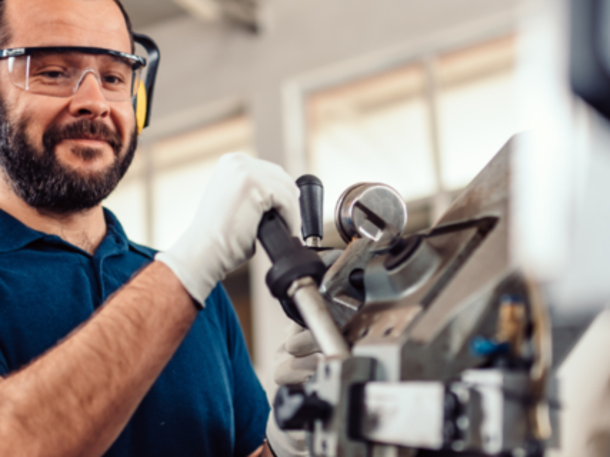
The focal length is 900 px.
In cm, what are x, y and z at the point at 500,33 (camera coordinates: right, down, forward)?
(94, -94, 449)

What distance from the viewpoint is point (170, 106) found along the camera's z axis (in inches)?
213

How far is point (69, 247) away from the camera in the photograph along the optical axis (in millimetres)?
1233

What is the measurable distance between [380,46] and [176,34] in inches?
56.8

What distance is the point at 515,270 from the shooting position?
2.11ft

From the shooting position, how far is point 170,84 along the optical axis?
545cm

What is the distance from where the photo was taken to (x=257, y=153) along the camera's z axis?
194 inches

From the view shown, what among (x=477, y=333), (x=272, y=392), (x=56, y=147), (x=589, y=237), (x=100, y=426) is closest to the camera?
(x=589, y=237)

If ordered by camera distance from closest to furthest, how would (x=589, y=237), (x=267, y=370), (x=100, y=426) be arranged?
(x=589, y=237)
(x=100, y=426)
(x=267, y=370)

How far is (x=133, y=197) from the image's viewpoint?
5512 mm

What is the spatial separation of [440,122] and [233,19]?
1.46 m

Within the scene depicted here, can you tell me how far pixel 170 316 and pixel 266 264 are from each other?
3777 mm

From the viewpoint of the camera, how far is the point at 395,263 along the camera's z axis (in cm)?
82

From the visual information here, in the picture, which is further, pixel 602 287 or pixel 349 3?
pixel 349 3

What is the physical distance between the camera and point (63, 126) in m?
1.24

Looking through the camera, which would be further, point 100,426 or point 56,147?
point 56,147

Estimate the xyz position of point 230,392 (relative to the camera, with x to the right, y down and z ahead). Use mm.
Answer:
(-107, 237, 1290)

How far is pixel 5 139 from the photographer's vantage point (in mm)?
1284

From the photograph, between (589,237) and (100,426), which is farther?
(100,426)

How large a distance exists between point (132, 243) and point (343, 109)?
364cm

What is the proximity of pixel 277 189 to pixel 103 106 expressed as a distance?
38 centimetres

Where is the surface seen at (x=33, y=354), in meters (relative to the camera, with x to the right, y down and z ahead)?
(-0.33, 0.15, 1.06)

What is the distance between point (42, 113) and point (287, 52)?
154 inches
